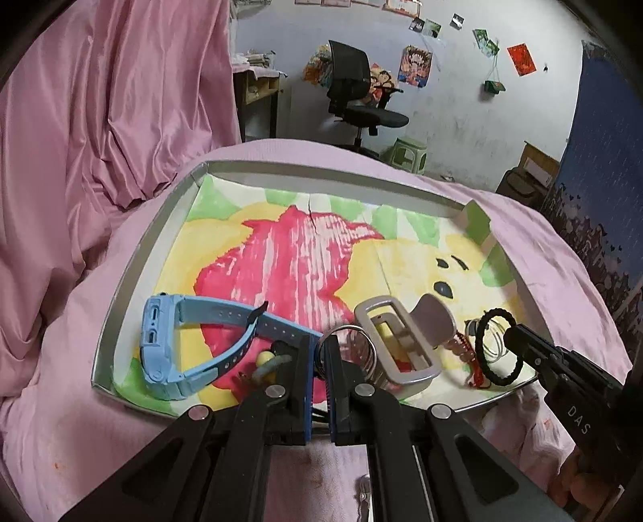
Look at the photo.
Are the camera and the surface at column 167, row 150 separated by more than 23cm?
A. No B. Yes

B.

